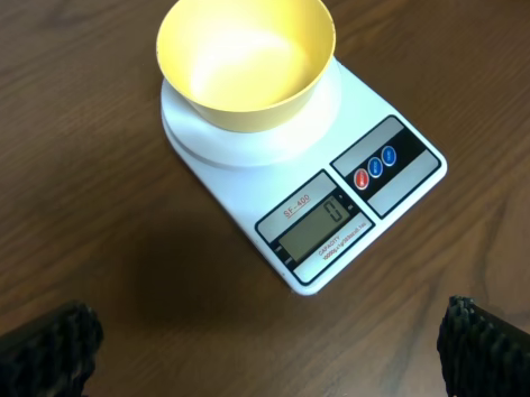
the grey display seen at <328, 217> depth along approach from fingertips	6.1 inches
side shift to align with the grey display seen at <328, 217>	1.6 inches right
the white scale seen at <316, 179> left or right of hand	right
left/right shift for the pale-yellow bowl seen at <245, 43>	0.9 inches left
the pale-yellow bowl forward distance from tips along the gripper's axis	9.5 inches
